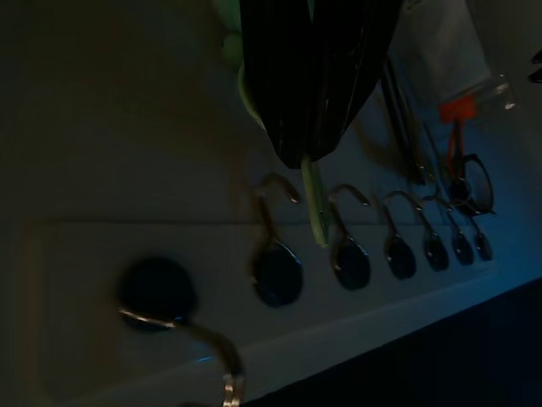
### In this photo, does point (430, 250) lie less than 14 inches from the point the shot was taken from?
yes

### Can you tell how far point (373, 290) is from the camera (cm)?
13 centimeters

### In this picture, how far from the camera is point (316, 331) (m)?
0.11 meters

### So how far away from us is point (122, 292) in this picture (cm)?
8 centimeters

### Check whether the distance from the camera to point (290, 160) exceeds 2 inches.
yes

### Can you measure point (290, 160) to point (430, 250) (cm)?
11 centimeters

